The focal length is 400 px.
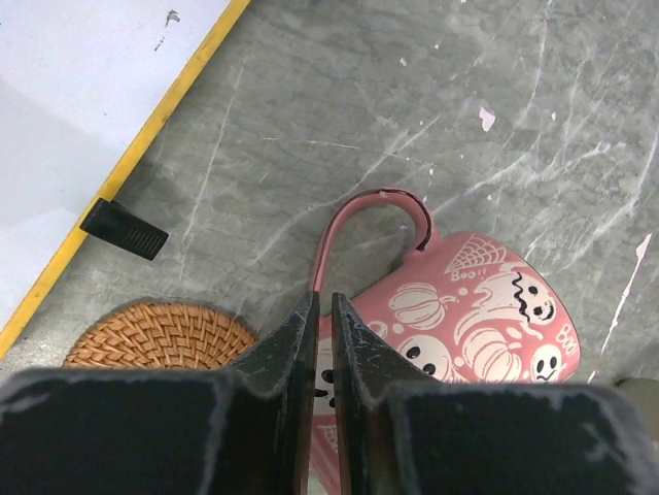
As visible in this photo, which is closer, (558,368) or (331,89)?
(558,368)

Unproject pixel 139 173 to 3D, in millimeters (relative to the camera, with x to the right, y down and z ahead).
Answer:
(-84, -34, 178)

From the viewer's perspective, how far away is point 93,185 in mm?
147

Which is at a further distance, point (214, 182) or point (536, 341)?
point (214, 182)

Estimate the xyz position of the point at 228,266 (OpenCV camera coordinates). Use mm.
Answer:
(-49, 8, 198)

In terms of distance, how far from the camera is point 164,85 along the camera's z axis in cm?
15.0

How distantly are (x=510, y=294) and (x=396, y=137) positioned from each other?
0.347 ft

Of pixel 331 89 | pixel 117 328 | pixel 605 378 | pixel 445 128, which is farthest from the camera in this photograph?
pixel 605 378

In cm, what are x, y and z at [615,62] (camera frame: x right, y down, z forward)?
(19.1, -12.5, 26.6)

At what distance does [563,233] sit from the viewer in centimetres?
27.3

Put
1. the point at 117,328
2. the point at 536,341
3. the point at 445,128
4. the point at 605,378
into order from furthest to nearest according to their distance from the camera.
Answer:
the point at 605,378
the point at 445,128
the point at 117,328
the point at 536,341

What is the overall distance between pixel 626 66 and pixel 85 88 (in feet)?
1.057

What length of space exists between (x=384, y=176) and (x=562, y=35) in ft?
0.494

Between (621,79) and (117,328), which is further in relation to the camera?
(621,79)

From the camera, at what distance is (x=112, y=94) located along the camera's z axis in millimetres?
139

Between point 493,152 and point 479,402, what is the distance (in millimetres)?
240

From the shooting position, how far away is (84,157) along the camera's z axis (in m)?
0.141

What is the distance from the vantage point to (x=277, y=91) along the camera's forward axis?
0.194 meters

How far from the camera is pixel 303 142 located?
20.2cm

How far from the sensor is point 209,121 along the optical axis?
0.608 feet

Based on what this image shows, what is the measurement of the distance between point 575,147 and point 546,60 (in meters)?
0.060

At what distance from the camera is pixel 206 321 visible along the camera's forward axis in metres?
0.194
